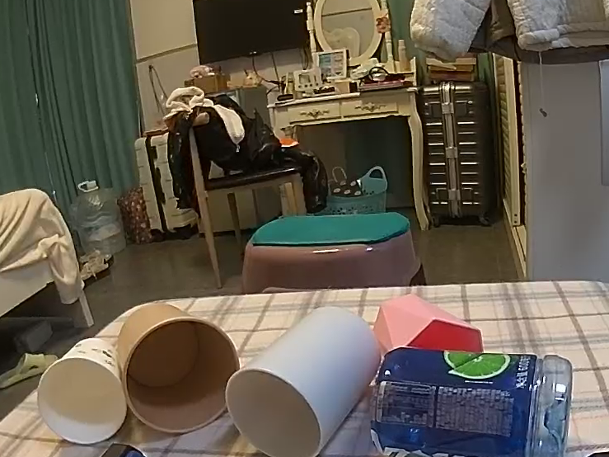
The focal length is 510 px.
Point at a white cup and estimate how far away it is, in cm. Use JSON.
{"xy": [292, 396], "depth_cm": 29.0}
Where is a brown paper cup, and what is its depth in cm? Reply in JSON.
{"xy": [179, 362], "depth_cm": 41.0}
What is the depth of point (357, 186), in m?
2.21
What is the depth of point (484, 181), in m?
2.39
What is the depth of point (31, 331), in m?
1.69
